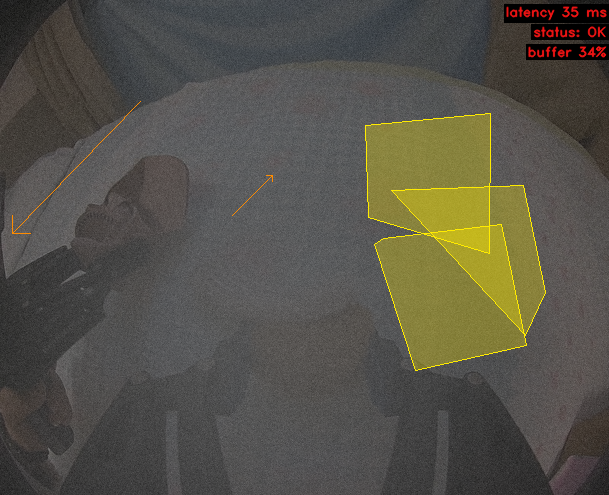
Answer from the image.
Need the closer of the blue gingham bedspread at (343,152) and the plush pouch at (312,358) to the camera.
the plush pouch
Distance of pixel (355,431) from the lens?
89 mm
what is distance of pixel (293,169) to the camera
166 mm
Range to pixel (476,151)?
160 mm
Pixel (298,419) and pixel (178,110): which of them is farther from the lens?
pixel (178,110)
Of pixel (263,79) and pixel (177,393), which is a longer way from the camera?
pixel (263,79)
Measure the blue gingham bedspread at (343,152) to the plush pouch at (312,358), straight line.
149 mm
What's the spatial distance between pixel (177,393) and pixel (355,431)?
84 mm
